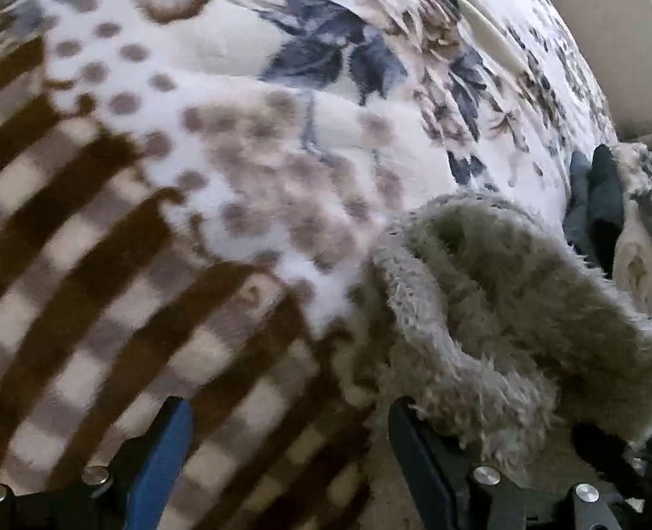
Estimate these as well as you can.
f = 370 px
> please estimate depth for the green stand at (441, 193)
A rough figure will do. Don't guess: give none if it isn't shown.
none
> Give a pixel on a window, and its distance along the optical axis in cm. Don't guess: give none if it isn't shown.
none
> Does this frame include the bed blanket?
yes
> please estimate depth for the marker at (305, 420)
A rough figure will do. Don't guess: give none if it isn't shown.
none
